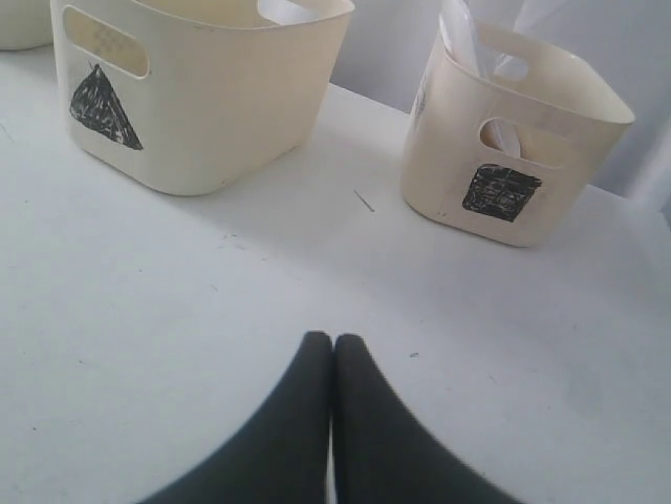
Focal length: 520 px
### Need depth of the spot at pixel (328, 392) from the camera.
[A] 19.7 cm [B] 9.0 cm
[B]

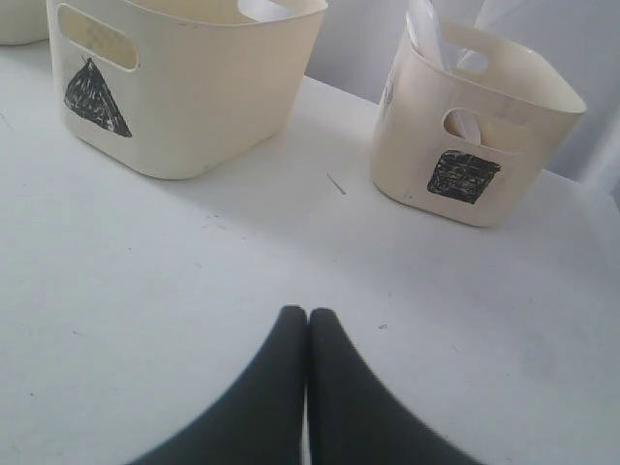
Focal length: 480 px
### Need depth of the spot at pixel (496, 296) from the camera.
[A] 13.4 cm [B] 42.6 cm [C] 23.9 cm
[B]

